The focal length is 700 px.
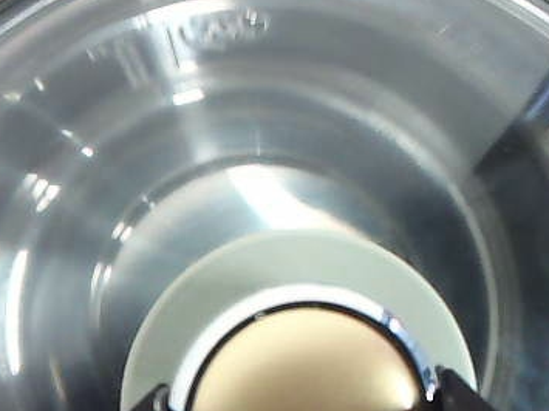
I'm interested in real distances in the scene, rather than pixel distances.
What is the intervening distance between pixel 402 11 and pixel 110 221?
5.55 inches

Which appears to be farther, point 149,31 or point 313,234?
point 149,31

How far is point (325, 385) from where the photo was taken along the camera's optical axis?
4.41 inches

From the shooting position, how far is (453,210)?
28.1cm

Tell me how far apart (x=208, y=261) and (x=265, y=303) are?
0.031 meters

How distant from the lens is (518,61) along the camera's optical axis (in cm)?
20.6

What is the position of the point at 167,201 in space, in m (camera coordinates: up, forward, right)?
(0.002, 0.292, -0.044)

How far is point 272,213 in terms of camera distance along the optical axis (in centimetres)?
29.5

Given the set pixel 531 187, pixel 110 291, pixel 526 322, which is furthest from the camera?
pixel 110 291

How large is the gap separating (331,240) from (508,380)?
0.156m

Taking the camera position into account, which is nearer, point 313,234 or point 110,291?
point 313,234

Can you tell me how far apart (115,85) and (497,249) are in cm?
15.5

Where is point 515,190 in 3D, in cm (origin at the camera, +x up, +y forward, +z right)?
(0.5, 25.1, 8.8)

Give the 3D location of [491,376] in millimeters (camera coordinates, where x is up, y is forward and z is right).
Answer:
(-68, 272, 86)

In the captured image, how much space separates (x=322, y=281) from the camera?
0.139m

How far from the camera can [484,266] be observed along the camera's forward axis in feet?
0.913

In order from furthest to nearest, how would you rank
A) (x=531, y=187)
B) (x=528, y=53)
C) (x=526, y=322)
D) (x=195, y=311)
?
(x=526, y=322) > (x=531, y=187) > (x=528, y=53) > (x=195, y=311)

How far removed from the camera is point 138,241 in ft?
0.957

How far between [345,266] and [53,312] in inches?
6.57

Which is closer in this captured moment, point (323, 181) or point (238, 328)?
point (238, 328)

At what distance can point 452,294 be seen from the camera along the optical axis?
0.286 m

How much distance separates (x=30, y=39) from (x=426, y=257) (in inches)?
6.82

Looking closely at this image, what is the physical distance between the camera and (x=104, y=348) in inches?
11.25
